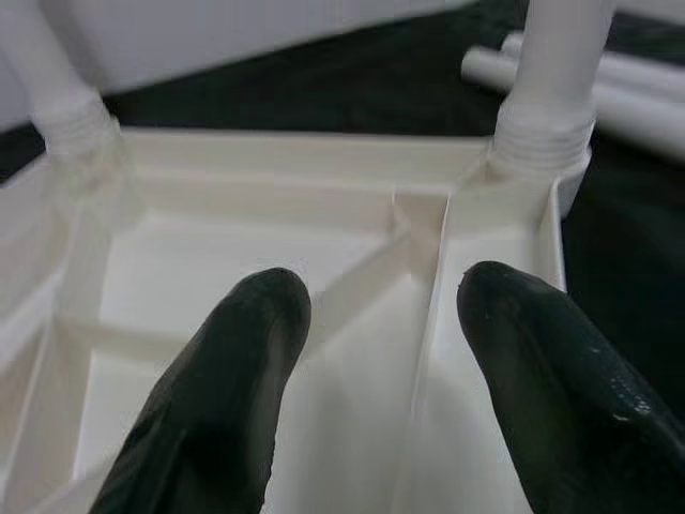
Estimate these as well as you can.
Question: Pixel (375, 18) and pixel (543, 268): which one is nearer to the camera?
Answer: pixel (543, 268)

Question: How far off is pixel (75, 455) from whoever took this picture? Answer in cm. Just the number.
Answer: 17.6

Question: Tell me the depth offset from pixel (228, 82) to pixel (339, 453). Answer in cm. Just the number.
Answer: -26.0

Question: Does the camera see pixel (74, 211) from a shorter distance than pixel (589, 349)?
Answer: No.

